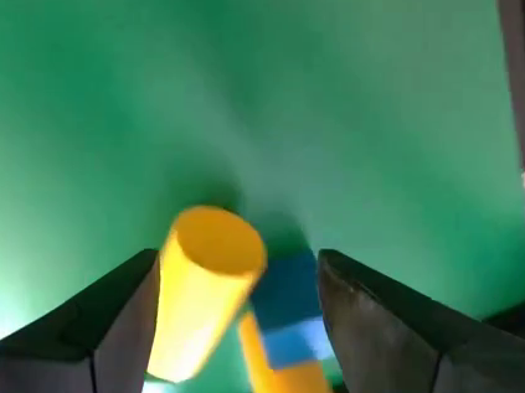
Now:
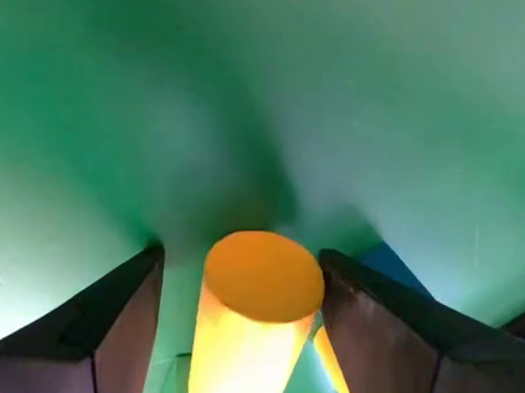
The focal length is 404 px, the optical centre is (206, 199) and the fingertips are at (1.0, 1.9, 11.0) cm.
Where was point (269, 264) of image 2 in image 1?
[224, 233]
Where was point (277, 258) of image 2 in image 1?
[230, 229]
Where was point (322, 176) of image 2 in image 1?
[266, 180]
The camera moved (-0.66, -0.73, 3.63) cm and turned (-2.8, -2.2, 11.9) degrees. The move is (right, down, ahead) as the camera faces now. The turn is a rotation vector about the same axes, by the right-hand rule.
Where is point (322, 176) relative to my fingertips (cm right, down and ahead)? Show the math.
Match in image 1: (266, 180)
Lens distortion: small
Without the rotation = (266, 180) rotated by (2.8, 2.2, -11.9) degrees = (275, 146)
Disparity in x = 275 - 322 = -47 px
Pixels from centre = 275 - 206 = 69 px
Depth = (focal length · move right - pixels from centre · move ahead) / disparity = (404 · (-0.66) - 69 · 3.63) / (-47) = (-266.64 - 250.47) / (-47) = -517.11 / (-47) = 11.0 cm
Right of the camera = (x - centre x) · depth / focal length = (322 - 206) · 11.0 / 404 = 3.2 cm
Down from the camera = (y - centre y) · depth / focal length = (176 - 199) · 11.0 / 404 = -0.6 cm
Offset = (right, down, depth) - fingertips = (3.2, -0.6, 11.0) - (1.0, 1.9, 11.0) = (2.2, -2.5, 0.0) cm
Is that point where the fingertips would close? no
